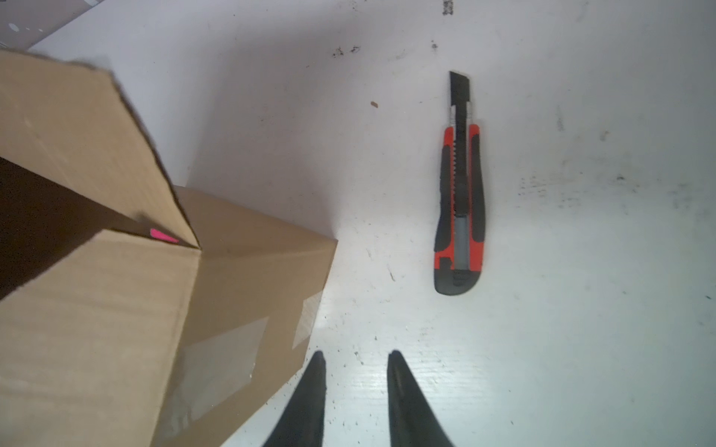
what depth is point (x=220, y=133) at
0.326 m
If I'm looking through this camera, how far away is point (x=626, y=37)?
0.203 m
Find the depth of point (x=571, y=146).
0.209 m
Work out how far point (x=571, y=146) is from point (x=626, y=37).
0.091 m
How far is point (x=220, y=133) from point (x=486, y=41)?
0.317 m
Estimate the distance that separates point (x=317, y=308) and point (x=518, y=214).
0.206 m
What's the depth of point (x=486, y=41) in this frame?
0.235 m
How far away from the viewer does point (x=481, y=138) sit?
0.230 m
